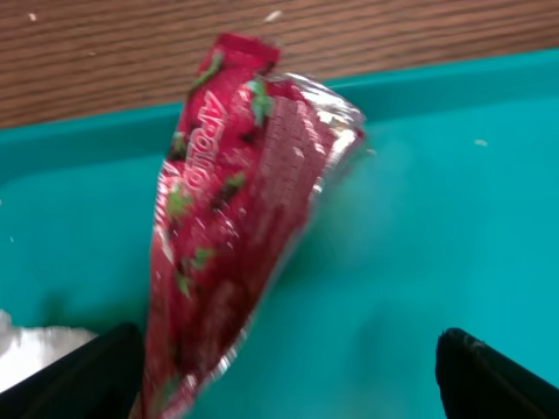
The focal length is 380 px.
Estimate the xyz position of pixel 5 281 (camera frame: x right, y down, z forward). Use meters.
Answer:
(-0.105, 0.028, 0.147)

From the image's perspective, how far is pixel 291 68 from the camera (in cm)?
15.1

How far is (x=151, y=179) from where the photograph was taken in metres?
0.148

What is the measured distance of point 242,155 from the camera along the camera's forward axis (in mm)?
121

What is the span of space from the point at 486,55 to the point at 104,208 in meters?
0.164

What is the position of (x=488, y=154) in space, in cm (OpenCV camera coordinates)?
(8.3, -2.2, 14.6)

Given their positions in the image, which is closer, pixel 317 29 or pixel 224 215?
pixel 224 215

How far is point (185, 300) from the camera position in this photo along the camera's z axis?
11.9 cm

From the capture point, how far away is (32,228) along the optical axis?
0.484 feet

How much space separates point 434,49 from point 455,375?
4.91 inches

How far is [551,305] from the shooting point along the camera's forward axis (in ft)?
0.474

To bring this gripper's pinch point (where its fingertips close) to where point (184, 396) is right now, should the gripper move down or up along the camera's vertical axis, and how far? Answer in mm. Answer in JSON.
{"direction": "down", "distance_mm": 23}

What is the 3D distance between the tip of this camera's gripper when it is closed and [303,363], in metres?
0.056

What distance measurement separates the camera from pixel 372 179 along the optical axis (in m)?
0.147

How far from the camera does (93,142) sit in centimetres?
14.0

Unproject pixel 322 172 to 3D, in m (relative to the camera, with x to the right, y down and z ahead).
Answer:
(0.014, -0.012, 0.121)

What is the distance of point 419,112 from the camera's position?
145 millimetres

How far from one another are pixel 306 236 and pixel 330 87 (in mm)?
56

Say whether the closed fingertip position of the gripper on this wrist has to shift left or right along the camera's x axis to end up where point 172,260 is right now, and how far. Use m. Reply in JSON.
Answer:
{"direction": "left", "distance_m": 0.036}

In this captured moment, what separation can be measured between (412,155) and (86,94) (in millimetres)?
131

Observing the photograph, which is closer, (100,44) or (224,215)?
(224,215)

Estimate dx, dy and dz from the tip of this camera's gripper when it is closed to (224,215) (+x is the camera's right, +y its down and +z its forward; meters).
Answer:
(-0.020, -0.032, 0.028)

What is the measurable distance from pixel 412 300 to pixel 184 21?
5.63 inches

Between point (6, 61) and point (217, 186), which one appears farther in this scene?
point (6, 61)

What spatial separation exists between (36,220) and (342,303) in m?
0.122
